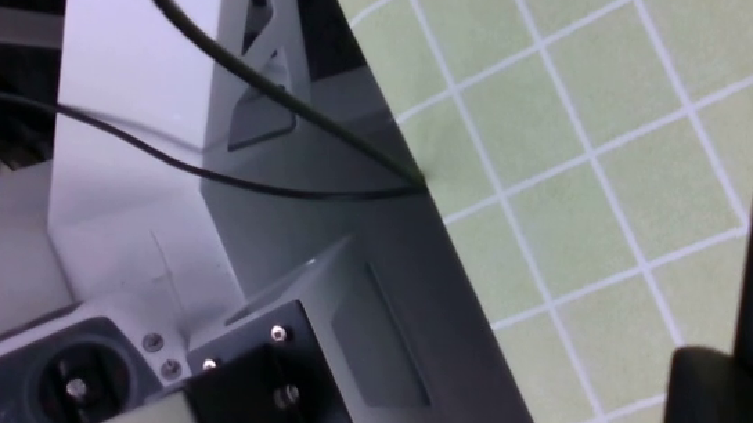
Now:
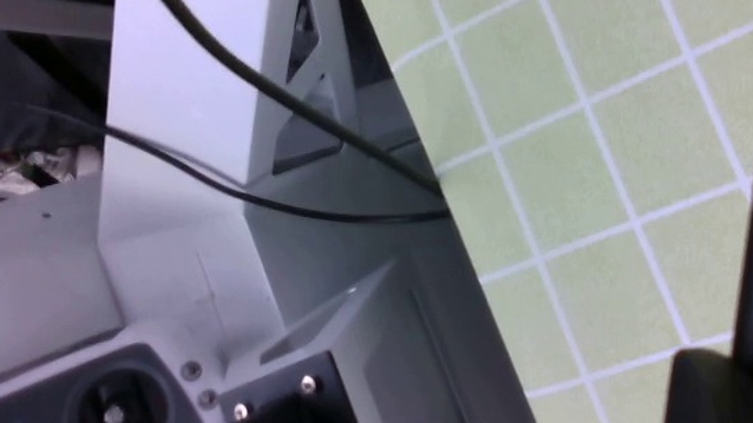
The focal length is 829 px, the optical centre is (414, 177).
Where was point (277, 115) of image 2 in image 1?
[233, 88]
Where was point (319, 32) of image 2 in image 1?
[272, 5]
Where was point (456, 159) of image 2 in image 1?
[418, 106]
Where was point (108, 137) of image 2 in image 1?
[60, 116]
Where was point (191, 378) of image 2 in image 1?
[153, 349]
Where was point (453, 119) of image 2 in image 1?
[414, 67]
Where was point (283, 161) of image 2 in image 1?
[238, 139]
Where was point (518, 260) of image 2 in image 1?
[480, 199]
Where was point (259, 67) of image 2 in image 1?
[215, 36]
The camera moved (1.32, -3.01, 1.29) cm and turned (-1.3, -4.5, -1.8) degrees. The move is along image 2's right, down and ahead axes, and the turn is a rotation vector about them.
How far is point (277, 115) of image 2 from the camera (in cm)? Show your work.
Same point in image 1: (233, 88)
Lens distortion: small
Without the rotation = (233, 88) rotated by (1.3, 4.5, 1.8) degrees = (303, 66)
Disparity in y = 66 - 115 = -49 px
Pixels from centre = 66 - 177 = -111 px
Depth = (focal length * move down - pixels from centre * move ahead) / disparity = (829 * (-3.01) - (-111) * 1.29) / (-49) = (-2495.29 - (-143.19)) / (-49) = -2352.1 / (-49) = 48.0 cm
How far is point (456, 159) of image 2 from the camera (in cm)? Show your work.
Same point in image 1: (418, 106)
Lens distortion: small
Without the rotation = (418, 106) rotated by (1.3, 4.5, 1.8) degrees = (486, 88)
Disparity in y = 88 - 159 = -71 px
Pixels from centre = 88 - 177 = -89 px
Depth = (focal length * move down - pixels from centre * move ahead) / disparity = (829 * (-3.01) - (-89) * 1.29) / (-71) = (-2495.29 - (-114.81)) / (-71) = -2380.48 / (-71) = 33.5 cm
